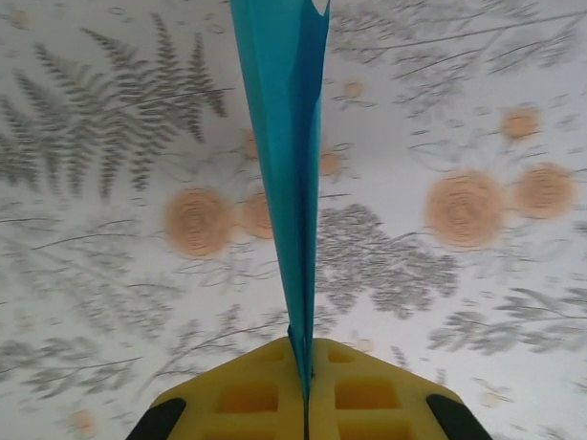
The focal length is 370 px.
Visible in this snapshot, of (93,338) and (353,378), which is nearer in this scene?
(353,378)

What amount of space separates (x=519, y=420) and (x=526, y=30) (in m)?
0.21

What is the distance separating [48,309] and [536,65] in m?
0.31

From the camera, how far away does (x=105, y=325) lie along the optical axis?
22.1 centimetres

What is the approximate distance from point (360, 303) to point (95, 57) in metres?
0.21

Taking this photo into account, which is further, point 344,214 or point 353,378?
point 344,214

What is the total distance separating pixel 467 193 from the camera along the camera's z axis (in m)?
0.20

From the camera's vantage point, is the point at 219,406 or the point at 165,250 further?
the point at 165,250

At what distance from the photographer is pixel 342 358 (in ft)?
0.26

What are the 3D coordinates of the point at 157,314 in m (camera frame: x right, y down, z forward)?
(-0.079, 0.055, 0.217)

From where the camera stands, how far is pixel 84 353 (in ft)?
0.73

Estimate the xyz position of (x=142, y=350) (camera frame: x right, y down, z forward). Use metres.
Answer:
(-0.089, 0.077, 0.219)

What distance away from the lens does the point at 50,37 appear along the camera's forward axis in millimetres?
217

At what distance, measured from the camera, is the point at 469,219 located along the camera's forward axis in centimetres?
19.8

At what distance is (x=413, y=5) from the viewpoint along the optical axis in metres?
0.20

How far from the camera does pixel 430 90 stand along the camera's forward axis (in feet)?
0.65

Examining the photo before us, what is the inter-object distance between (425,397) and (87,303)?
21.6 centimetres

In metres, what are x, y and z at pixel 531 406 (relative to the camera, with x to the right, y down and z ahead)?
(0.129, 0.101, 0.199)

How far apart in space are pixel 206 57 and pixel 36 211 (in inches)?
5.36

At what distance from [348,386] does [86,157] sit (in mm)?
209

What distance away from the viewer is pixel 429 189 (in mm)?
200

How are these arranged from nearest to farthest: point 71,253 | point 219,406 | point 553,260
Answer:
point 219,406
point 553,260
point 71,253

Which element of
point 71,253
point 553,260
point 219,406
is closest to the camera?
point 219,406
